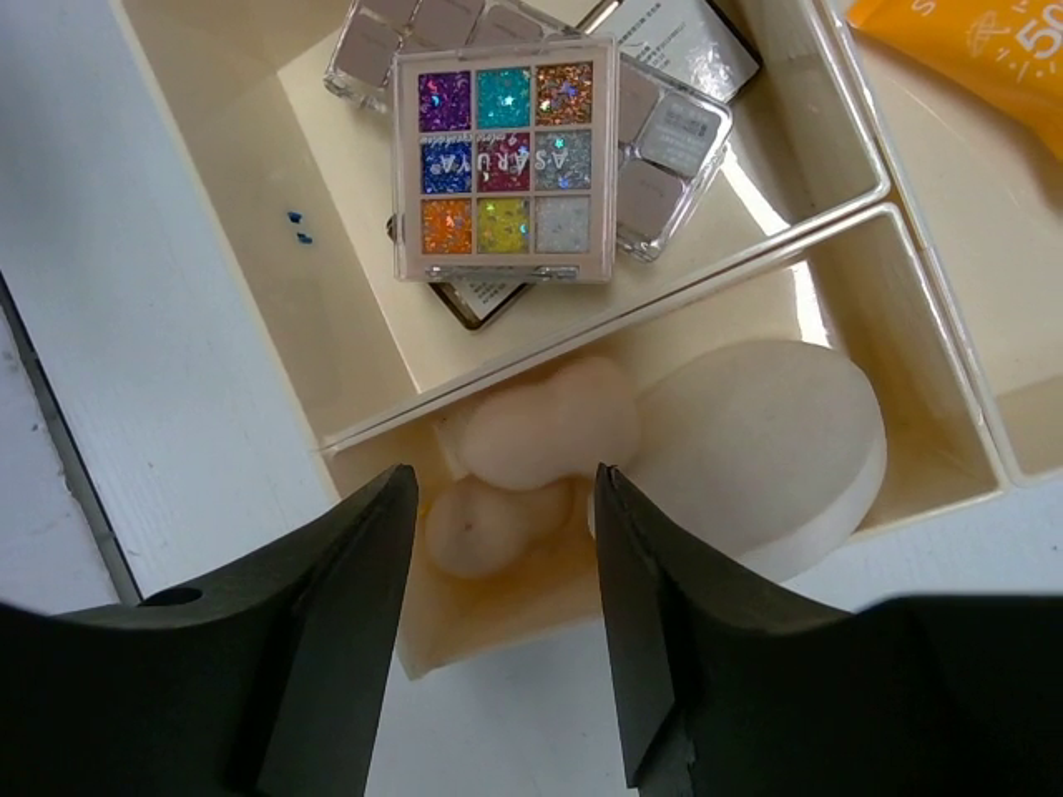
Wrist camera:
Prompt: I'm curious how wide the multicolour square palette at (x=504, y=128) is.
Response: Looks like 0.071 metres.

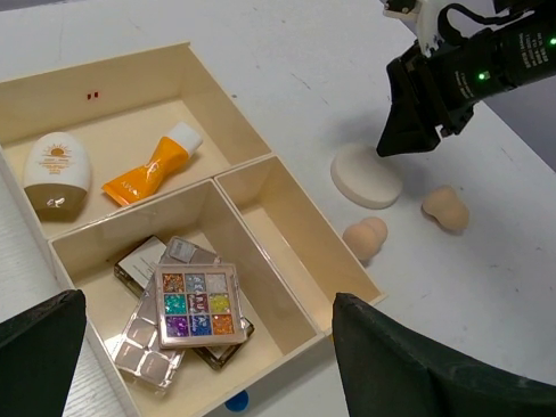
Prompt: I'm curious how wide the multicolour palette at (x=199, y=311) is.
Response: Looks like 0.069 metres.

